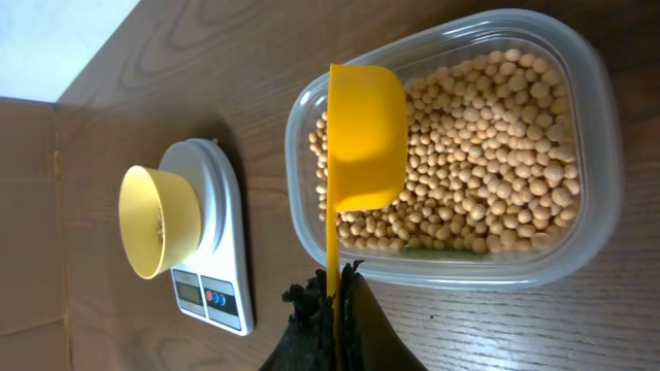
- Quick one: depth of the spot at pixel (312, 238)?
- I'd estimate 20.5 cm.
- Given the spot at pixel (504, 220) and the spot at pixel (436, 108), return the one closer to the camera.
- The closer one is the spot at pixel (504, 220).
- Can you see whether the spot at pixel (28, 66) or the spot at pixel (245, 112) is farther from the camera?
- The spot at pixel (28, 66) lies farther out.
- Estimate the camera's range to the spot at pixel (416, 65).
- Close to 17.0 cm.
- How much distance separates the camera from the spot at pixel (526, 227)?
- I'd estimate 14.5 cm.
